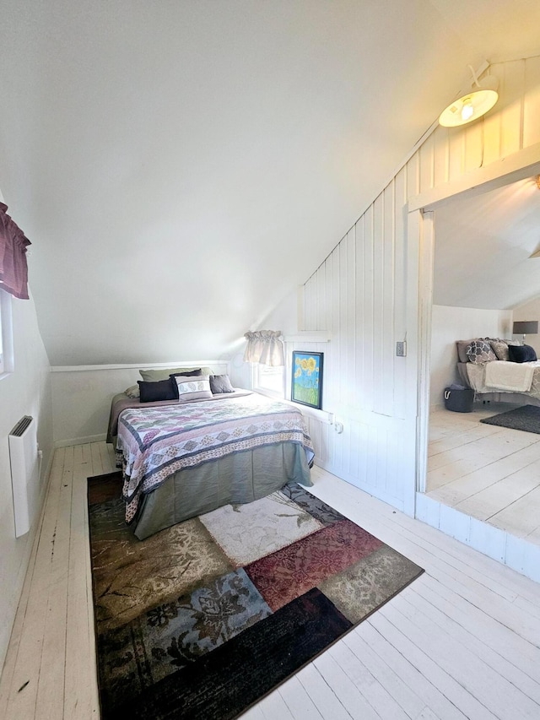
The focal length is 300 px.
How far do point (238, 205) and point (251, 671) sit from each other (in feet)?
8.59

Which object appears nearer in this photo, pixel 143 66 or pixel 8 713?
pixel 8 713

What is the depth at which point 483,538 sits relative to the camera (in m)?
1.83

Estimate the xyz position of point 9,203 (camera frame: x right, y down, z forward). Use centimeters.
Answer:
(-156, -94, 181)

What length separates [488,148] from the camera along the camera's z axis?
1780mm

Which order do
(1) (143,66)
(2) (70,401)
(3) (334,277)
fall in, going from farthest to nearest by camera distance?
(2) (70,401)
(3) (334,277)
(1) (143,66)

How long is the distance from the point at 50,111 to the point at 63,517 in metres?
2.55

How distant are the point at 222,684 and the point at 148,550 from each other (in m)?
0.96

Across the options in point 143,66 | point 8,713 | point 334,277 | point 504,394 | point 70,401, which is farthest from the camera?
point 504,394

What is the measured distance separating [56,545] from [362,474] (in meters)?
2.29

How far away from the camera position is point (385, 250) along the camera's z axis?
7.78 ft

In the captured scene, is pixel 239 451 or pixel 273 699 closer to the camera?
pixel 273 699

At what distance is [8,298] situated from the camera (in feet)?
5.90

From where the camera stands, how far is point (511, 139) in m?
1.68

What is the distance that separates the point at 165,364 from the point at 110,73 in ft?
10.9

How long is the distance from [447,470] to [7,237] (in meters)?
3.33

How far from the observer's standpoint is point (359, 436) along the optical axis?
2645 millimetres

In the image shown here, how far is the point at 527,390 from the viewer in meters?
4.18

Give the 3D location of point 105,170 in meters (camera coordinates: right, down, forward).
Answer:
(-0.98, -1.13, 1.80)

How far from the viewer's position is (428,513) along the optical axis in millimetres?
2115

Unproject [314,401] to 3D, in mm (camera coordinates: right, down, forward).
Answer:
(464, 433, 3158)

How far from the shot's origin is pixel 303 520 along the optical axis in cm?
220
